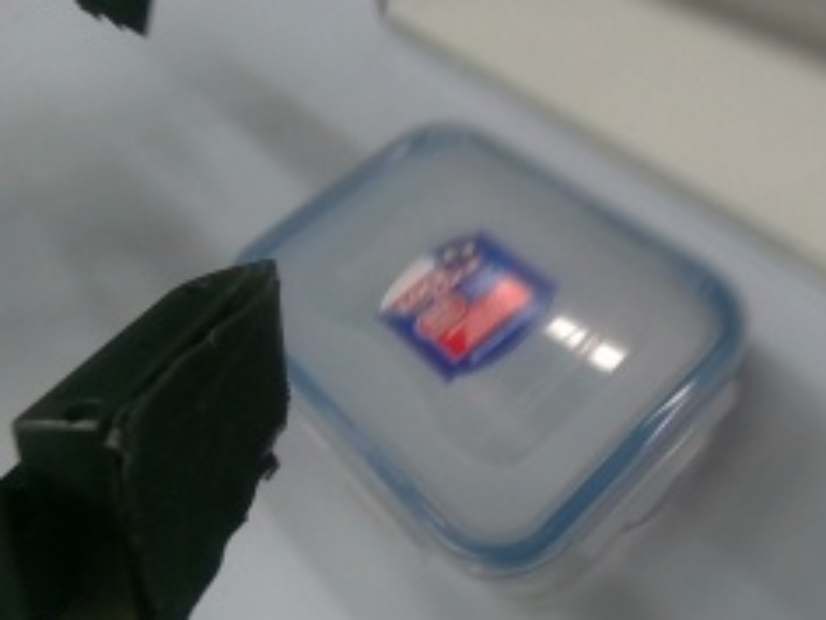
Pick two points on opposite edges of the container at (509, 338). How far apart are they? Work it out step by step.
True size: about 8.9 cm
Edge pixels: (359, 472), (614, 217)
Size in the image = sqrt((614 - 359)^2 + (472 - 217)^2) = 361 px
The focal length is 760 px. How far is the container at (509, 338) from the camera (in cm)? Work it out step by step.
Depth = focal length * true size / size in the image = 760 * 8.9 / 361 = 18.7 cm
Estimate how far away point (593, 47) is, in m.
0.307
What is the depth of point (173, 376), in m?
0.067
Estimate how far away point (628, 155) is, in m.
0.270
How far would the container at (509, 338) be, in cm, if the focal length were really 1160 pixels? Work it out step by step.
Depth = focal length * true size / size in the image = 1160 * 8.9 / 361 = 28.6 cm
